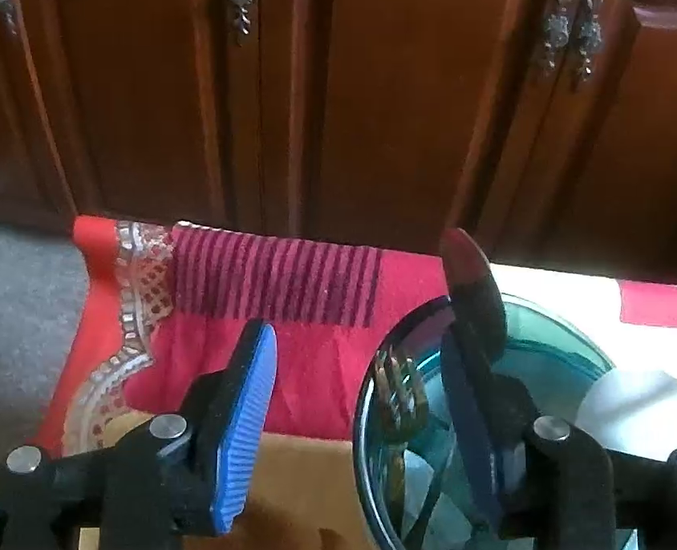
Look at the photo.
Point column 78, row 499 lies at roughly 6.5cm from the camera.
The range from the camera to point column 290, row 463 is 27.3cm.
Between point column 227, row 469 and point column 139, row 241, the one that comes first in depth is point column 227, row 469.
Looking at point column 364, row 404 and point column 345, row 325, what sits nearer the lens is point column 364, row 404.
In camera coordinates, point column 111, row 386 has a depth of 29.6cm.
